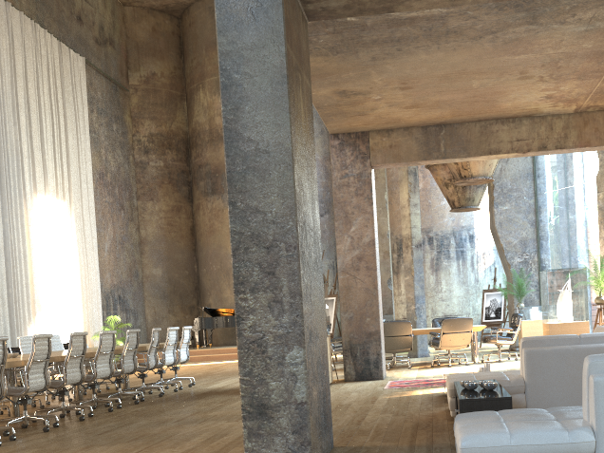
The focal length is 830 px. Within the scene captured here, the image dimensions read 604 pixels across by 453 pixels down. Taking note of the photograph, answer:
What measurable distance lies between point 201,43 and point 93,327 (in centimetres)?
1048

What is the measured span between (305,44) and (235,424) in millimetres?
3765

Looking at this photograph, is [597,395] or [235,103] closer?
[597,395]

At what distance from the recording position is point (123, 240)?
86.7 feet

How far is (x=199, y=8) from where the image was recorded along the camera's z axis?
93.7ft

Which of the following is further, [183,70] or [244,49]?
[183,70]

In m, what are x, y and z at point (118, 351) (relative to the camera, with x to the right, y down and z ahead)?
(-2.52, 1.72, 11.44)

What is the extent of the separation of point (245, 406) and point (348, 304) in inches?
304

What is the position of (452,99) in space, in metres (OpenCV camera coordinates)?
(2.03, -1.69, 11.56)

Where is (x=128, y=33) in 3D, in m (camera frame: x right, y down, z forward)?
(-5.61, -6.17, 28.69)

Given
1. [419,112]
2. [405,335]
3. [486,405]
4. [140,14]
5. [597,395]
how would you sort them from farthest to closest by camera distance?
[140,14] > [405,335] > [419,112] > [486,405] > [597,395]

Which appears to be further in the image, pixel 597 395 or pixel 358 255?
pixel 358 255

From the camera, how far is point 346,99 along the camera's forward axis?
11.3m

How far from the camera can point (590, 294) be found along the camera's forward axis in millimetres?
27497

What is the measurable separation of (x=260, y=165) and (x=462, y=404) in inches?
85.0

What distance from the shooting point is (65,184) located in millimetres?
22186

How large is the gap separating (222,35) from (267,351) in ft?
6.67

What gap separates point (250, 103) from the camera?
551 cm

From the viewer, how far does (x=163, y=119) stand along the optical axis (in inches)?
1137

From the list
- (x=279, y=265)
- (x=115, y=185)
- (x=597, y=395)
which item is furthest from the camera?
(x=115, y=185)

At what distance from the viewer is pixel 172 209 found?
2859 cm

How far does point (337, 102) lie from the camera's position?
449 inches

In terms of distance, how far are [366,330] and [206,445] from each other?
6.34m
